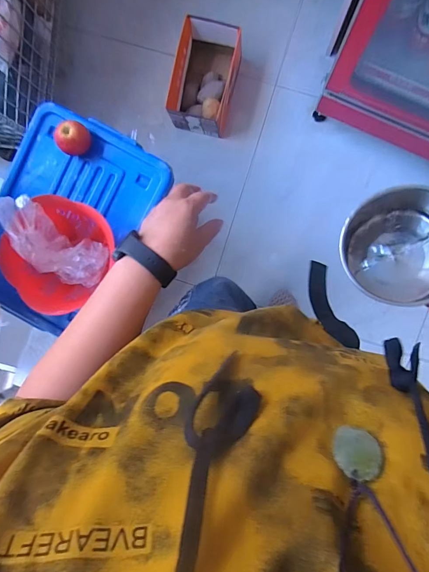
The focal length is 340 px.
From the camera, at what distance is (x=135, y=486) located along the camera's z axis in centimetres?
17.0

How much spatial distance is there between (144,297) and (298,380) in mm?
204

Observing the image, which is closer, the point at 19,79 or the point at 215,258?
the point at 19,79

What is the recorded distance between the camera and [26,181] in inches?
34.00

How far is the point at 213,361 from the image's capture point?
0.788 ft

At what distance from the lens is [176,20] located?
137.9 centimetres

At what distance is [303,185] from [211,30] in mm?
646

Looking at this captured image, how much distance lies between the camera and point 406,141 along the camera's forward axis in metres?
1.201

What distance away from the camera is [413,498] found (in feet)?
0.582

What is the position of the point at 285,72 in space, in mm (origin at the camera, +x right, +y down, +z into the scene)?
(263, -795, 1287)

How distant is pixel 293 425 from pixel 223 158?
4.255ft

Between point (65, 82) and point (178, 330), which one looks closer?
point (178, 330)

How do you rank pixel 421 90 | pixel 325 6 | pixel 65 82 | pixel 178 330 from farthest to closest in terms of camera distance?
pixel 65 82, pixel 325 6, pixel 421 90, pixel 178 330

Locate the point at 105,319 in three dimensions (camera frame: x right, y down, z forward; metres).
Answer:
(-0.112, 0.034, 0.357)

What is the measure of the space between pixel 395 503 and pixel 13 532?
0.184 metres

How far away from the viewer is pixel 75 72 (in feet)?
4.550

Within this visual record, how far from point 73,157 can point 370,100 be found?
89.3 cm

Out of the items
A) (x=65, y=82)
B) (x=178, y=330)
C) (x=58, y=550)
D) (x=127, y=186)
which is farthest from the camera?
(x=65, y=82)

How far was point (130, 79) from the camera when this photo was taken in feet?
4.672

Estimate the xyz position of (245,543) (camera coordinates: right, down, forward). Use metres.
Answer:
(0.014, 0.115, 0.151)

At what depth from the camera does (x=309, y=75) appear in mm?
1298

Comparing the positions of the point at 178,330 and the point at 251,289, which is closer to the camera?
the point at 178,330

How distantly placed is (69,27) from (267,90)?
784mm
